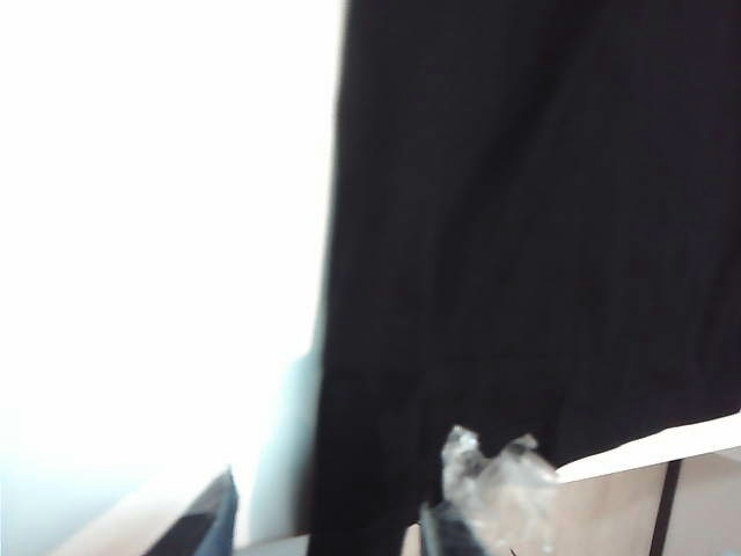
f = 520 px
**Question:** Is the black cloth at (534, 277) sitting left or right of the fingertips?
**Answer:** right

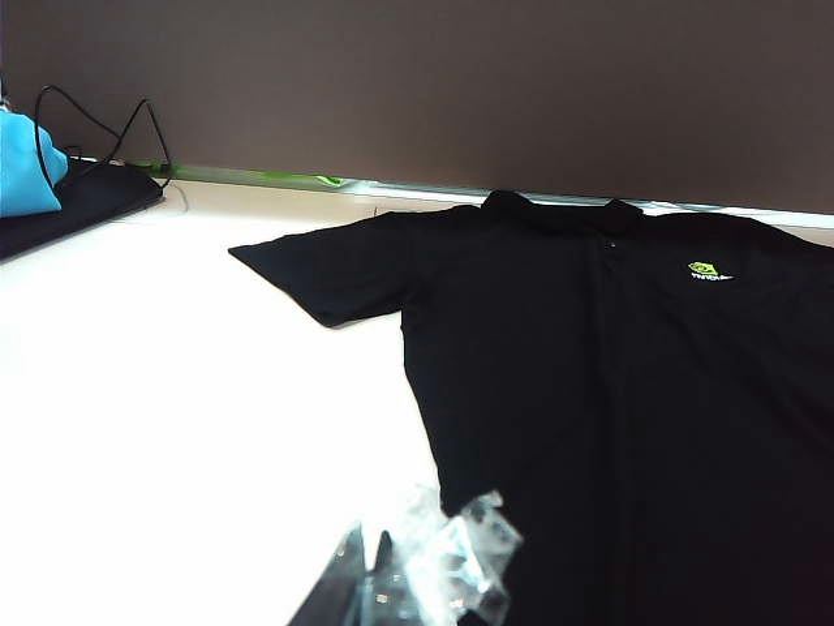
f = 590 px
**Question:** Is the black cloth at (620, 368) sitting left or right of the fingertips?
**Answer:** right

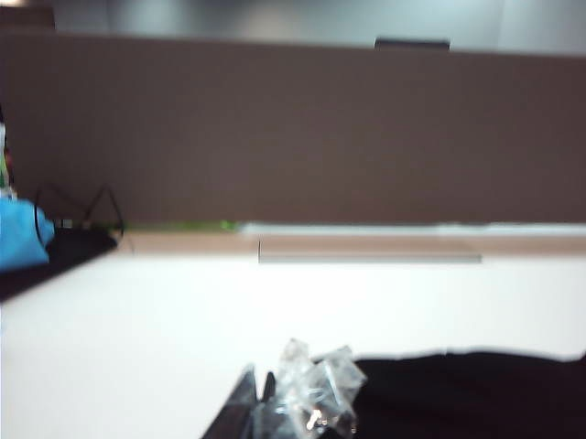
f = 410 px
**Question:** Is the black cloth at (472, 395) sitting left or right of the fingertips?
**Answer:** right

